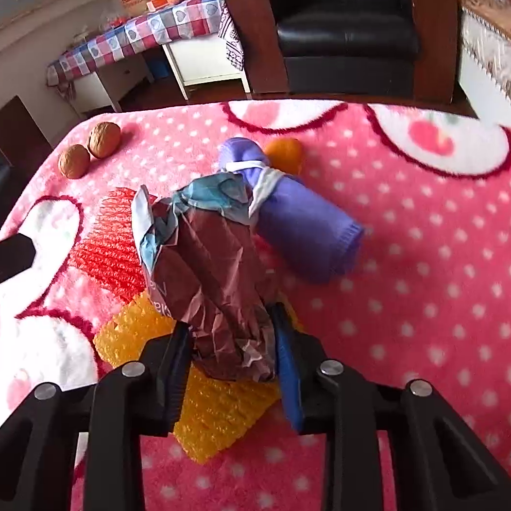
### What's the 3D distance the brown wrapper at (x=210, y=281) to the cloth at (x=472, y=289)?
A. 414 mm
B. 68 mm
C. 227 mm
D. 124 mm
D. 124 mm

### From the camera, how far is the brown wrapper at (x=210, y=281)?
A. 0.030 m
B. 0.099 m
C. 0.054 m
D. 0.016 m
B. 0.099 m

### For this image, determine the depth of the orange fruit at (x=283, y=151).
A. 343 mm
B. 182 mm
B. 182 mm

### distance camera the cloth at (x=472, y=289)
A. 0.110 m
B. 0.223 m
A. 0.110 m

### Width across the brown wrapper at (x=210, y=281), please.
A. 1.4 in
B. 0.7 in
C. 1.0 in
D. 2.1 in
A. 1.4 in

